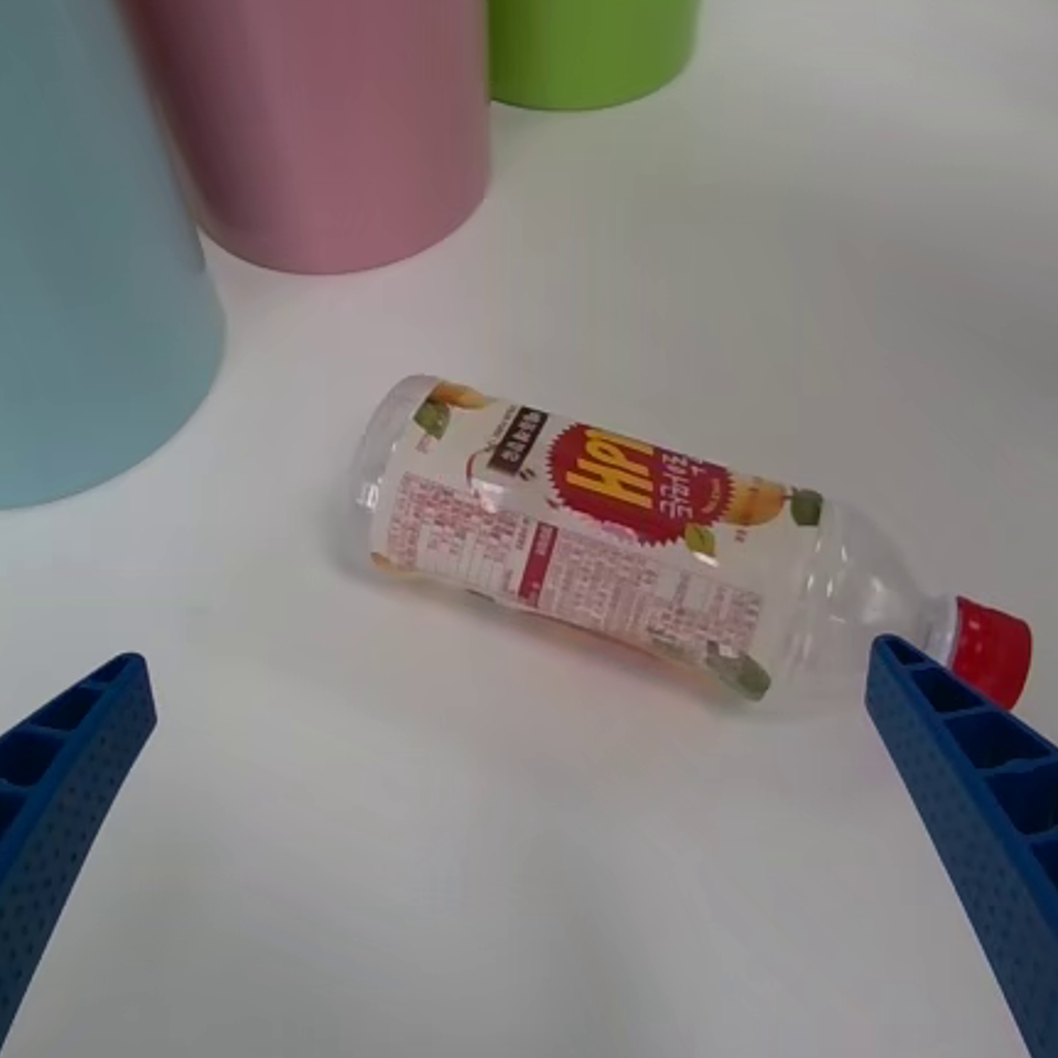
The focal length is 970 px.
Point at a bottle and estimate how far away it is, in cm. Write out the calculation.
Location: (757, 587)
Edges: (362, 448), (1025, 681)
Span in pixels = √((1025 - 362)² + (681 - 448)²) = 703 px
Real span ≈ 20.8 cm
Depth = focal length × real span / span in pixels = 970 × 20.8 / 703 = 28.7 cm
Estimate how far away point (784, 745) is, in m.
0.307
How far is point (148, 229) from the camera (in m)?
0.332
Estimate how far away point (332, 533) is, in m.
0.359
